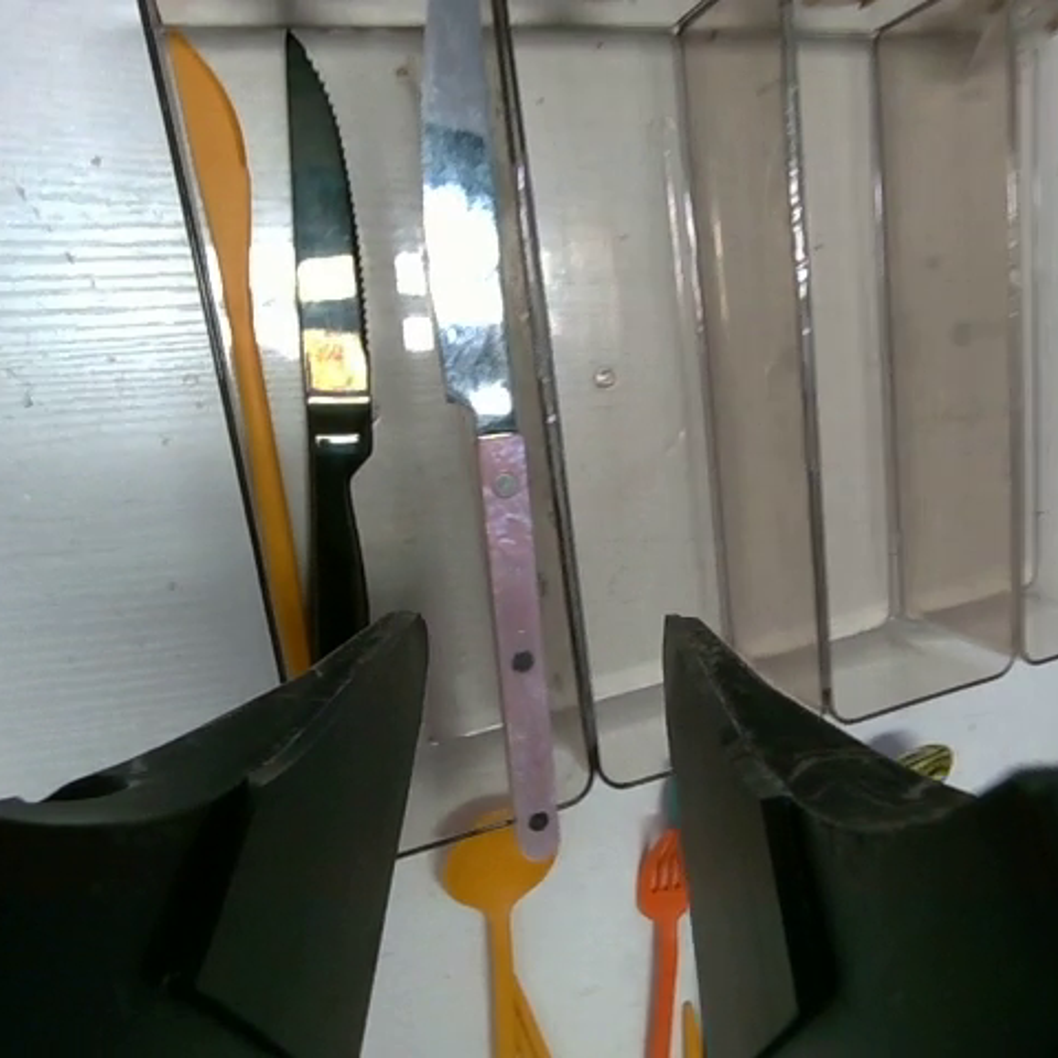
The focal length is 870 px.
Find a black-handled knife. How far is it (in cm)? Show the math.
Position in the image: (327, 232)
Opposite edges: (303, 346), (364, 343)
Span in pixels = √((364 - 303)² + (346 - 343)²) = 61 px
Physical span ≈ 1.8 cm
Distance from the camera = focal length × physical span / span in pixels = 870 × 1.8 / 61 = 25.7 cm
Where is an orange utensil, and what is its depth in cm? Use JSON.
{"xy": [660, 876], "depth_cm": 32.8}
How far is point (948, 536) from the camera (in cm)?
35.5
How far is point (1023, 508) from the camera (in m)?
0.37
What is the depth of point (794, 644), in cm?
33.5
